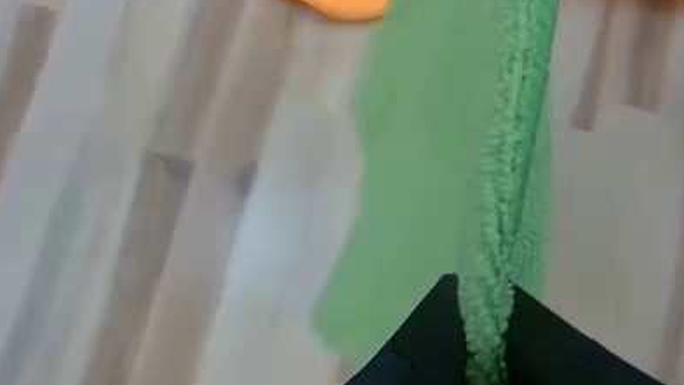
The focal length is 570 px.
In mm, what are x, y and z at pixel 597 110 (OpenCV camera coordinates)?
(179, -58, 376)

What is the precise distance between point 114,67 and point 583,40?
0.338 m

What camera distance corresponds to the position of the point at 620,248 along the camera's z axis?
0.362 metres

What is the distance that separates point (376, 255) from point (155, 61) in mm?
212

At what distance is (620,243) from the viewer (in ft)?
1.189

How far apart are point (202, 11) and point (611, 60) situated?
0.974 feet

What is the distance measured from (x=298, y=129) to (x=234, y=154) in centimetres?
4.8

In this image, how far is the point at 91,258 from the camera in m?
0.412

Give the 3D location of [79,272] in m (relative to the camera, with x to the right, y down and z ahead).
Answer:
(-0.179, 0.055, 0.412)

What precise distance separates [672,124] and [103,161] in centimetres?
40.1

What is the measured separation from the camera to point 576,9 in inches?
15.26

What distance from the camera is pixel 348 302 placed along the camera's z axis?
380 mm

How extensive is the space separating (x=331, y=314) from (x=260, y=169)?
11.2 centimetres

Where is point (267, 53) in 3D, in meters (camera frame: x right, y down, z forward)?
(-0.052, -0.100, 0.416)

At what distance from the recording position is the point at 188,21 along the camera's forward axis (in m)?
0.428

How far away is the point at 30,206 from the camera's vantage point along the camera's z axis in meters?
0.424

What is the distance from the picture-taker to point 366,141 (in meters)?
0.396

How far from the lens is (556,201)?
0.373 meters
